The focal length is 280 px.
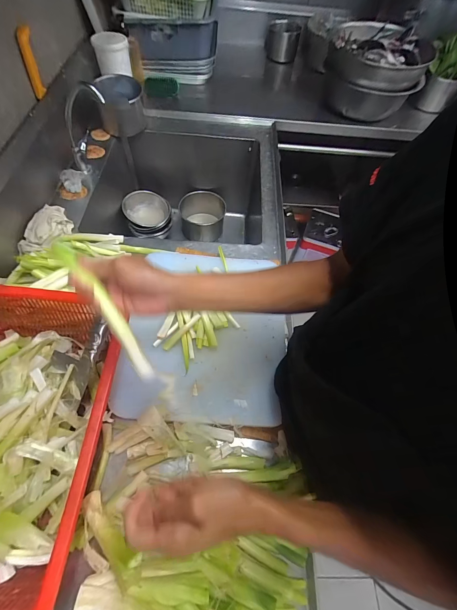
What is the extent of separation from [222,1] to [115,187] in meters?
0.886

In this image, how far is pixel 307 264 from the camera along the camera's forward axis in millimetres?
430

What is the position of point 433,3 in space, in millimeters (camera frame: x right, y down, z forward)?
(792, -1163, 1099)

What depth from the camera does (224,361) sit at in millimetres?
586

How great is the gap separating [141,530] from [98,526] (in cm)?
23.1

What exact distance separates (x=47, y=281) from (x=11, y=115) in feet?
1.571

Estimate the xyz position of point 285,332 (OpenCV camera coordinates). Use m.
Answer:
(0.130, 0.062, 0.650)

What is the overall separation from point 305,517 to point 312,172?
180.6 centimetres

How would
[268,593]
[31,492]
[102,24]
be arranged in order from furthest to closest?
[102,24] > [31,492] > [268,593]

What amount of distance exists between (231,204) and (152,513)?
1.216 m

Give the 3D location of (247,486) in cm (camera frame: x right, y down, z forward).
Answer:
(1.9, 17.9, 28.2)

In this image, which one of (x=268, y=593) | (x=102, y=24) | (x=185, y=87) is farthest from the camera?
(x=185, y=87)

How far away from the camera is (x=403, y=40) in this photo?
105.9 cm

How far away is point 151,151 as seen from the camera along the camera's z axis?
1.080 m

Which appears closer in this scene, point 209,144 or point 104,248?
point 104,248

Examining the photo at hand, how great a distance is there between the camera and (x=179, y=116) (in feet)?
3.483

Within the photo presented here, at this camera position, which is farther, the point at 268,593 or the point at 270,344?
the point at 270,344

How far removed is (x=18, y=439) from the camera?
1.418ft

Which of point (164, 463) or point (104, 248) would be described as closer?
point (164, 463)

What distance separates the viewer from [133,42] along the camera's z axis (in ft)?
3.302

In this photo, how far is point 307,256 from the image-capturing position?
1.520 m

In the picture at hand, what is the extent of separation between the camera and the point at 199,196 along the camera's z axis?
1.215 meters

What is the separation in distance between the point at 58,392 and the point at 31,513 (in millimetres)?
175
